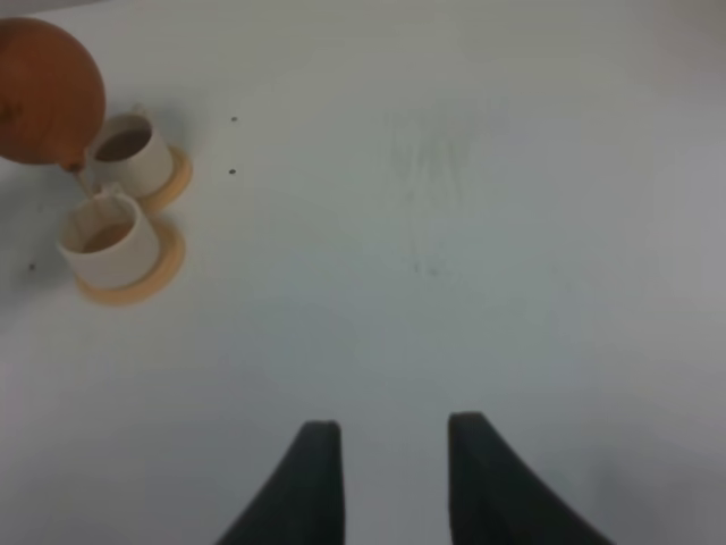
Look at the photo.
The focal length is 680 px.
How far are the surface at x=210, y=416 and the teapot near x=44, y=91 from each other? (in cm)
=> approximately 22 cm
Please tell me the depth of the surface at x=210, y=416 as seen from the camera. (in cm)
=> approximately 42 cm
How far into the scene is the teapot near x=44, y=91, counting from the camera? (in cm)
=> approximately 40 cm
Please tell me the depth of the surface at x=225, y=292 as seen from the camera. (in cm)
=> approximately 48 cm
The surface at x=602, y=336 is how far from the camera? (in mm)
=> approximately 420 mm
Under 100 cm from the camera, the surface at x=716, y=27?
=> yes
